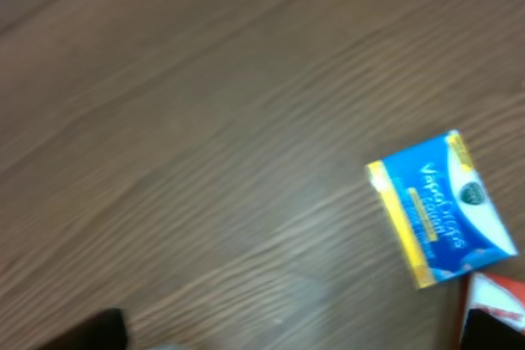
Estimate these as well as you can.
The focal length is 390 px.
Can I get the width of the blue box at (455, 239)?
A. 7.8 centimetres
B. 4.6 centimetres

A

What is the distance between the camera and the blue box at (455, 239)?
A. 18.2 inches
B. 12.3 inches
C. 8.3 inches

B

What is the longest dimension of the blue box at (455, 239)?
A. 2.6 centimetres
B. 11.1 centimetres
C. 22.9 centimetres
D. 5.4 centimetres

B

